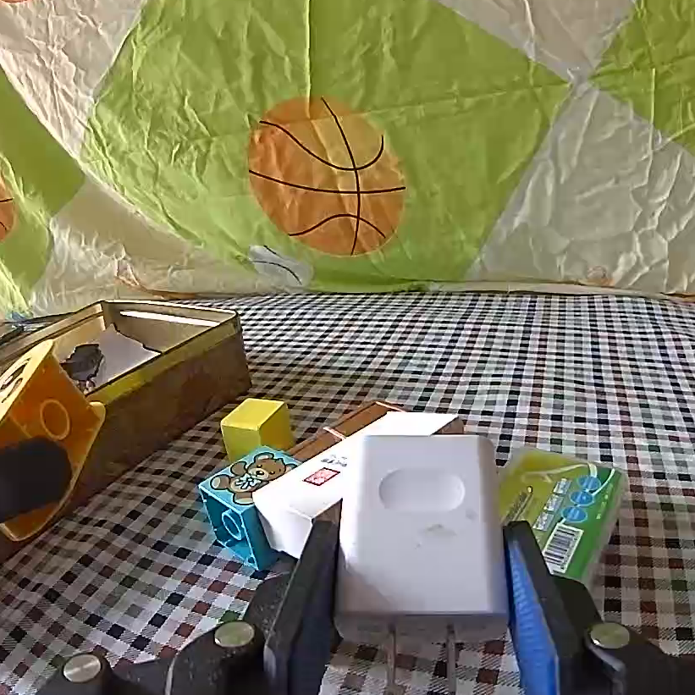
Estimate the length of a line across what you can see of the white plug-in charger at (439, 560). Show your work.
Physical size ≈ 3.4 cm
Edges: (341, 560), (503, 560)
Size in the image = 503 - 341 = 162 px
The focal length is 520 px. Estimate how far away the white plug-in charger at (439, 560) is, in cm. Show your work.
Distance from the camera = focal length × physical size / size in the image = 520 × 3.4 / 162 = 10.9 cm
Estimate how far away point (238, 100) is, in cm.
42.4
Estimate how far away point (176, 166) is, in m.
0.463
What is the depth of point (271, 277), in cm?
53.8
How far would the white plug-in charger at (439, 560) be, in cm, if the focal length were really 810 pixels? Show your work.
Distance from the camera = focal length × physical size / size in the image = 810 × 3.4 / 162 = 17.0 cm
